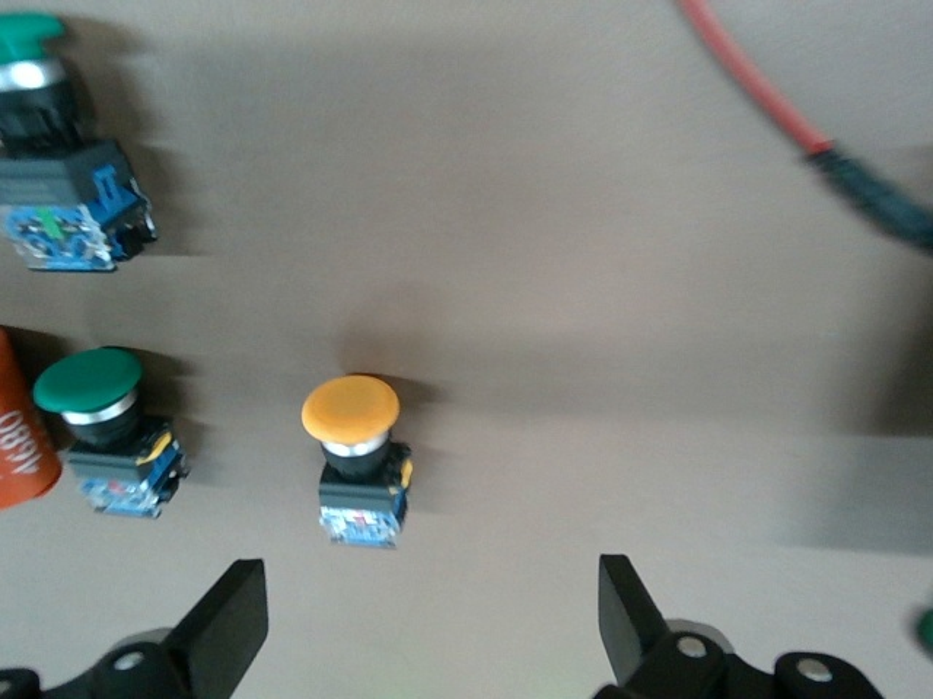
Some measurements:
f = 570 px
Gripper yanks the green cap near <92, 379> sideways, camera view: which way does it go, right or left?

right

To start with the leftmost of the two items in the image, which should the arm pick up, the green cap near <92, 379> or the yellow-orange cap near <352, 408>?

the green cap

